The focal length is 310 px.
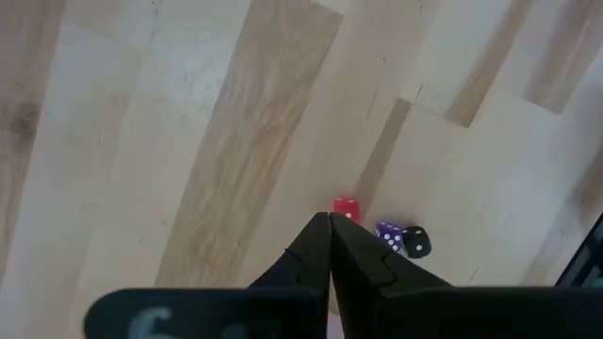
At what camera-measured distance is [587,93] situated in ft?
0.537

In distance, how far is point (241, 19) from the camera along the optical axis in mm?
155

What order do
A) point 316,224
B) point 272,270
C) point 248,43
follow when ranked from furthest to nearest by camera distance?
point 248,43 → point 316,224 → point 272,270

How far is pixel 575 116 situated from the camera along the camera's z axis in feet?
0.546

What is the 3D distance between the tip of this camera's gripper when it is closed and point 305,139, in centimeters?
7.0

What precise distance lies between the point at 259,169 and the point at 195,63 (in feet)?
0.213

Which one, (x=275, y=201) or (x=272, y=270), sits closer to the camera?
(x=272, y=270)

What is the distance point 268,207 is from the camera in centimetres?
17.7

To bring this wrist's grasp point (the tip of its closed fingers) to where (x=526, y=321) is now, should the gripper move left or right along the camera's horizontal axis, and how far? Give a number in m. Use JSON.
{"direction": "right", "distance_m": 0.016}

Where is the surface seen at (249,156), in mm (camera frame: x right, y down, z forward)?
(-30, -9, 170)

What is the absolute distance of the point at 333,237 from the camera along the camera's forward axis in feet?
0.281

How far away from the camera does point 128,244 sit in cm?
18.1

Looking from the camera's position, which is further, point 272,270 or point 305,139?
point 305,139

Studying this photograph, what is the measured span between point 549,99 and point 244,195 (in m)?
0.176

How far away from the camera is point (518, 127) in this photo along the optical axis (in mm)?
167

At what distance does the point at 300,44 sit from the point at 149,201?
0.122 meters

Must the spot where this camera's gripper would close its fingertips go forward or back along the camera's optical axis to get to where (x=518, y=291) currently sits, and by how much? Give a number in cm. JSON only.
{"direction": "back", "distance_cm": 7.5}

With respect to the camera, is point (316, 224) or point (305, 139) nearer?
point (316, 224)

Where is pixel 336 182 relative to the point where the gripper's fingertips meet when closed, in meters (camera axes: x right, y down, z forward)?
(0.009, -0.013, 0.064)

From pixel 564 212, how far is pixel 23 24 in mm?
315

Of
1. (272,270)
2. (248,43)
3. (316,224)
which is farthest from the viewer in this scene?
(248,43)

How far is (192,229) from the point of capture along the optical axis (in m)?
0.179

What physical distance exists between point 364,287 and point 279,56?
0.129 m

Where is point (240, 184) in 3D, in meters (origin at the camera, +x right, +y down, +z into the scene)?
(-0.036, 0.007, 0.173)

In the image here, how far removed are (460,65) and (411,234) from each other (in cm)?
9.5

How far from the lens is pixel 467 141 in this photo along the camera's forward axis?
0.554 feet

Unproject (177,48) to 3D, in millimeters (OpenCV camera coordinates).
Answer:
(-65, -64, 158)
